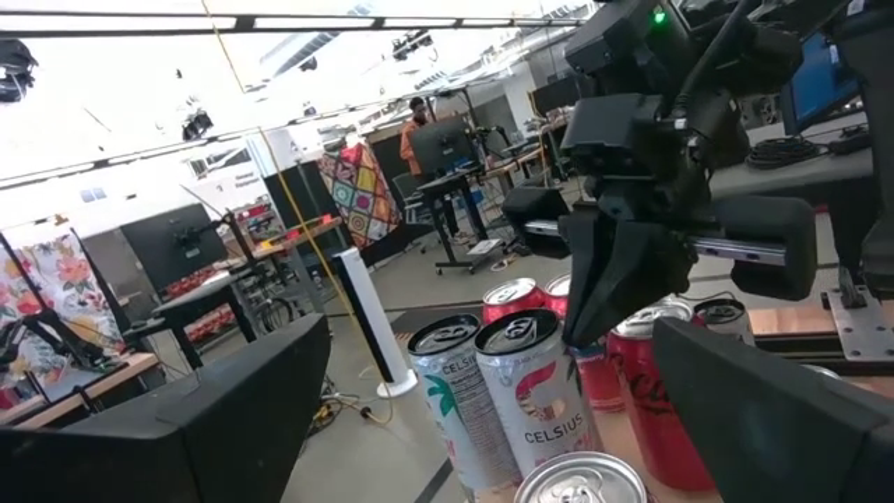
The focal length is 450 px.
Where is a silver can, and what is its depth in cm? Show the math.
Location: (525, 361)
Edges: (495, 404), (577, 373)
Size in the image = √((577 - 495)² + (404 - 373)²) = 88 px
True size ≈ 5.2 cm
Distance from the camera = focal length · true size / size in the image = 450 · 5.2 / 88 = 26.6 cm
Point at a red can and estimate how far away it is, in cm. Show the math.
Location: (513, 298)
Edges: (484, 307), (539, 289)
Size in the image = √((539 - 484)² + (307 - 289)²) = 58 px
True size ≈ 5.6 cm
Distance from the camera = focal length · true size / size in the image = 450 · 5.6 / 58 = 43.4 cm
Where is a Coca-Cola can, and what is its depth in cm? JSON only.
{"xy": [721, 313], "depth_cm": 48.2}
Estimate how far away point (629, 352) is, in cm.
29.0
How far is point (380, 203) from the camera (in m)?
5.918
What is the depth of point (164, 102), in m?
4.276
